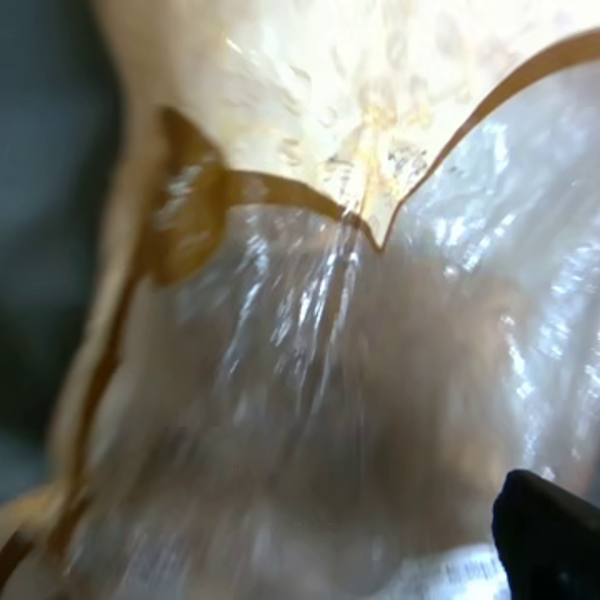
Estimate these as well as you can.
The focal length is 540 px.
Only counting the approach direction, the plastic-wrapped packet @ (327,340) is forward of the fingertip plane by 2.9 centimetres.
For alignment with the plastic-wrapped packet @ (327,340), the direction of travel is right.
